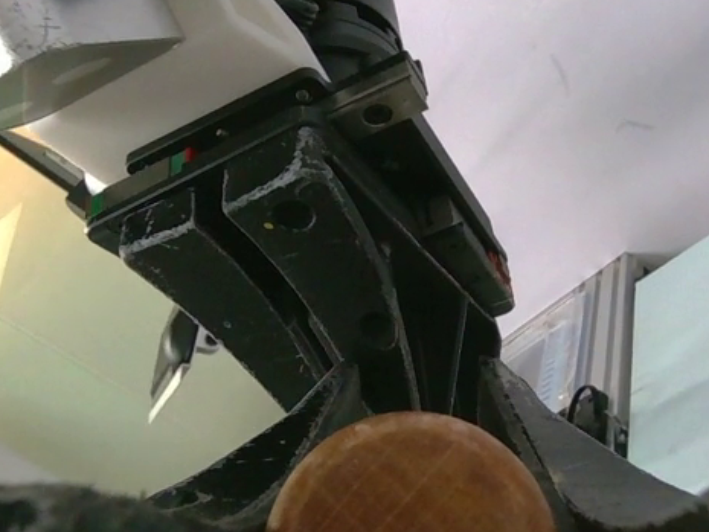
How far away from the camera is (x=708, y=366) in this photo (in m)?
0.521

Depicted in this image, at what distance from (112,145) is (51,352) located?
7.321 feet

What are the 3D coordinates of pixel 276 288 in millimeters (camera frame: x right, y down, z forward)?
(-17, 5, 147)

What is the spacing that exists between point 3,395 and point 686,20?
7.740 ft

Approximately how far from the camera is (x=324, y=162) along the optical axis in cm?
12.9

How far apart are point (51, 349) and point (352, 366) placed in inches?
89.34

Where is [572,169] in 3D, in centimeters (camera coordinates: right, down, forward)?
(24.8, -10.9, 72.6)

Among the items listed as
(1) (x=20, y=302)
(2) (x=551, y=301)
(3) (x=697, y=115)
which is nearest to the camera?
(3) (x=697, y=115)

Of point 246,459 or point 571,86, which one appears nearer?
point 246,459

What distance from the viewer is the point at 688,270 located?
24.82 inches

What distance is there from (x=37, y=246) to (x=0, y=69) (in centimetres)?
208.5

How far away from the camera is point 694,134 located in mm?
647

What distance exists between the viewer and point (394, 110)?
0.456 ft

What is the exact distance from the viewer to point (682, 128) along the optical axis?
64.9 centimetres

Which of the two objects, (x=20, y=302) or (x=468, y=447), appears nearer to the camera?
(x=468, y=447)

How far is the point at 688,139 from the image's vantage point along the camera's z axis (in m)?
0.653

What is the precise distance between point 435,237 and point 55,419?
2405 mm

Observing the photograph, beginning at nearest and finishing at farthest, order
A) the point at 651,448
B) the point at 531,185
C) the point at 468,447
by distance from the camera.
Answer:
the point at 468,447 < the point at 651,448 < the point at 531,185

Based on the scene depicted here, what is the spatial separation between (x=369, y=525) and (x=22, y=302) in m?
2.326

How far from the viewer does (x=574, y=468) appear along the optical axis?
0.259 feet

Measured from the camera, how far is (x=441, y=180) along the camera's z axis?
0.167 meters

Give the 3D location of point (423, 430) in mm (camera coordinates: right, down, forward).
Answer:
(7, 18, 69)
